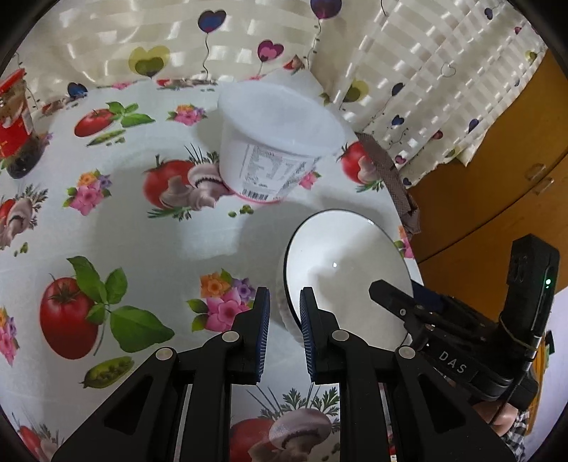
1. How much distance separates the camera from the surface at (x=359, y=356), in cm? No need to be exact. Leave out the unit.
6
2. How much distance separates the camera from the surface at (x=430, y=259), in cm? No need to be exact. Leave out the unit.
78
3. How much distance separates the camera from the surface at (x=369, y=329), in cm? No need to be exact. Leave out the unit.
15
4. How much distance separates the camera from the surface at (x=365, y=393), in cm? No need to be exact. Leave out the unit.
5
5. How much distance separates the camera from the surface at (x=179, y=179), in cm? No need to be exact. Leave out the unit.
19
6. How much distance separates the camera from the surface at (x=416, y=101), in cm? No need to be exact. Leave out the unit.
47
